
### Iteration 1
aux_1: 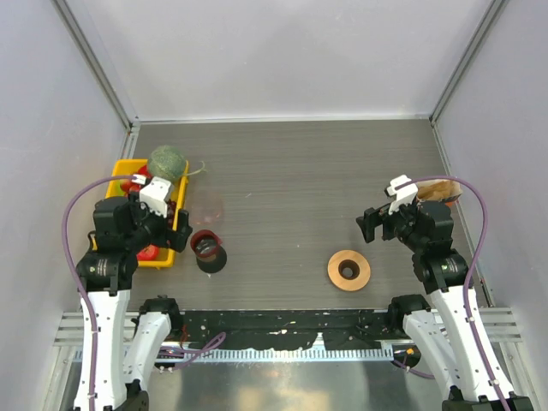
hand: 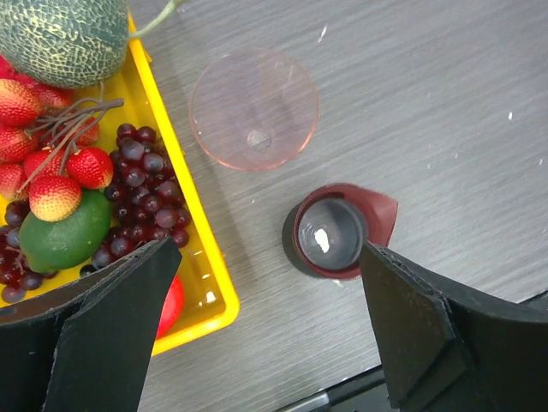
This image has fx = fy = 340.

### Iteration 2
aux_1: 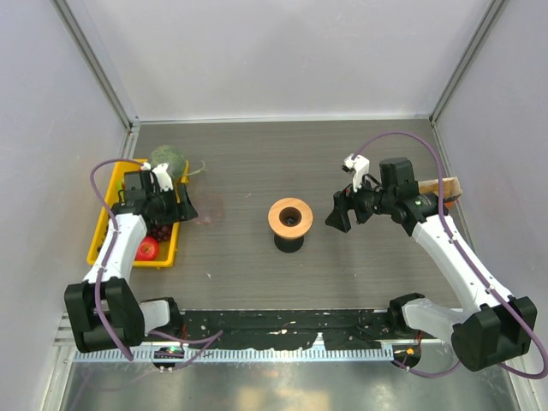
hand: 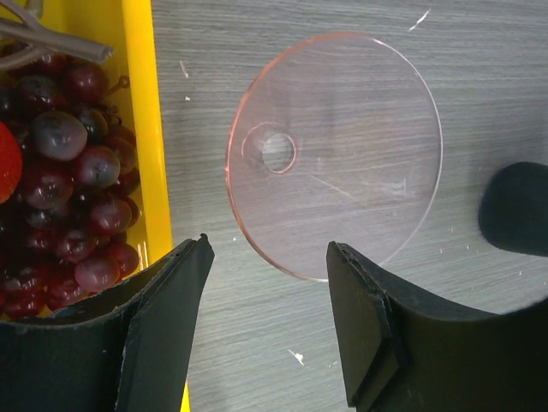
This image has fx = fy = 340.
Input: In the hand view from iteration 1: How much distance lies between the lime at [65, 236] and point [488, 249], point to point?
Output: 42.9 cm
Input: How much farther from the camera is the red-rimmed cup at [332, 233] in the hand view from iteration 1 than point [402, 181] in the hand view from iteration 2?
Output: 8.8 cm
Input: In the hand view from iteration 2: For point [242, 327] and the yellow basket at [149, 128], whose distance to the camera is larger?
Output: point [242, 327]
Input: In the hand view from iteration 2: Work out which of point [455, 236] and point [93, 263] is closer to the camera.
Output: point [93, 263]
